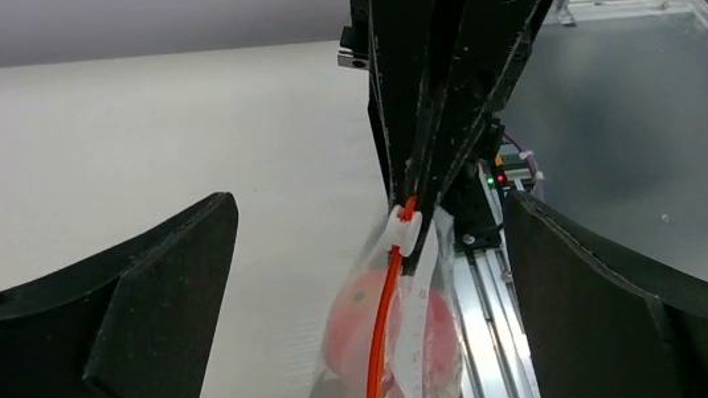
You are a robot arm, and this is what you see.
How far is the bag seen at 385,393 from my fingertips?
It's 9.3 cm.
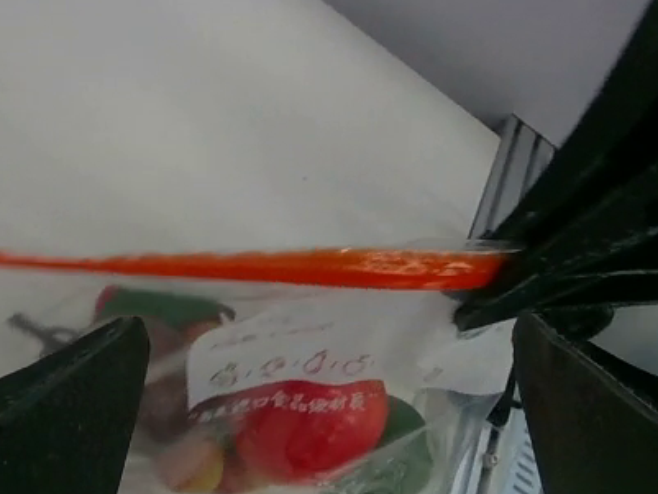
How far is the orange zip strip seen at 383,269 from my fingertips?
It's 5.7 cm.
